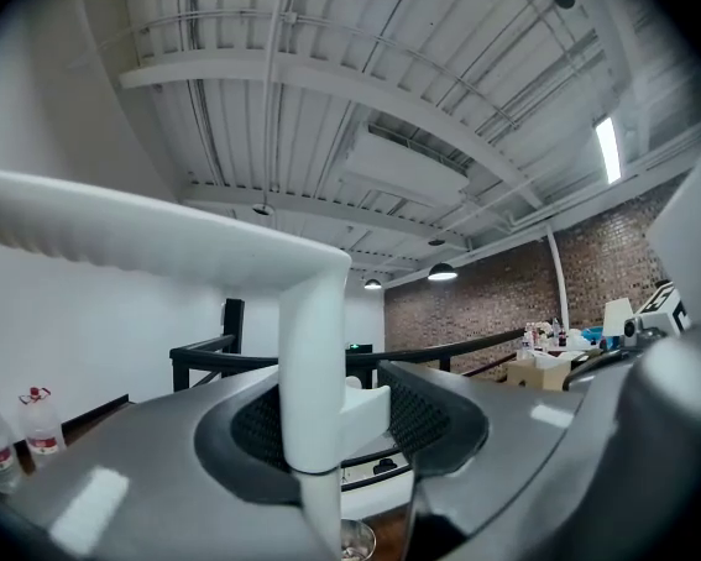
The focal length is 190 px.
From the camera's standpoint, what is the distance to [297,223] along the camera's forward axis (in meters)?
3.564

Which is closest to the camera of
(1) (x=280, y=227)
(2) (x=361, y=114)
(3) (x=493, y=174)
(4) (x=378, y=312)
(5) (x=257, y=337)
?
(2) (x=361, y=114)

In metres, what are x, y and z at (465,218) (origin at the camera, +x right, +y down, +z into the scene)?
(1.873, -0.995, 2.705)

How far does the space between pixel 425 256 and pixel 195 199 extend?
18.733ft

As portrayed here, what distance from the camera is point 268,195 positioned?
250.0 cm

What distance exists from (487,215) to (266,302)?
19.403ft

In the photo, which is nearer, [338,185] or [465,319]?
[338,185]

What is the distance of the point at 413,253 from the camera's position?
17.619ft

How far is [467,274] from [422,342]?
2444 millimetres

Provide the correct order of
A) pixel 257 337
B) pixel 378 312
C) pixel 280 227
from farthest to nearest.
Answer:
1. pixel 378 312
2. pixel 257 337
3. pixel 280 227

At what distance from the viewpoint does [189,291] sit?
2.733 m

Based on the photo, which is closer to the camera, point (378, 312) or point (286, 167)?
point (286, 167)

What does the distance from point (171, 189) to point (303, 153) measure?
6.042ft

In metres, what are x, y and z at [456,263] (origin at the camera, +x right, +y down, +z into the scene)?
(2.666, -0.404, 4.370)

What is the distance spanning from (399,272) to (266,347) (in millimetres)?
5096

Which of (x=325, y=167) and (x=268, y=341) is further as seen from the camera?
(x=268, y=341)

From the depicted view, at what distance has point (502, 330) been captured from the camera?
10.532 ft

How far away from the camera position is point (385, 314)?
6986mm

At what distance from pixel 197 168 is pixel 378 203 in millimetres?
2801

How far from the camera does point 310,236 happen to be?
13.726 ft

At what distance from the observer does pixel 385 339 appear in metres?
6.903

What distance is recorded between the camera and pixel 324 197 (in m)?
2.778

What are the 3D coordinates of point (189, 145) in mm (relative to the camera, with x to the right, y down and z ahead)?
(-1886, -1611, 1448)
